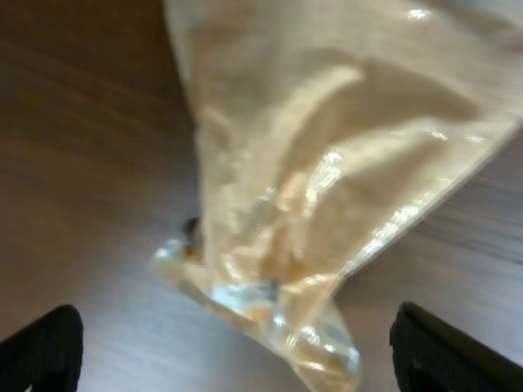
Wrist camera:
Q1. How far sideways, vertically and forward or back is the bag at column 337, row 164 from the tool tip (meters)?
A1. right 0.043, up 0.011 and forward 0.091

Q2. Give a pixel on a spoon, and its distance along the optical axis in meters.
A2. Not in view.

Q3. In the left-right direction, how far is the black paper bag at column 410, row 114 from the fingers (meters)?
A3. No black paper bag visible.

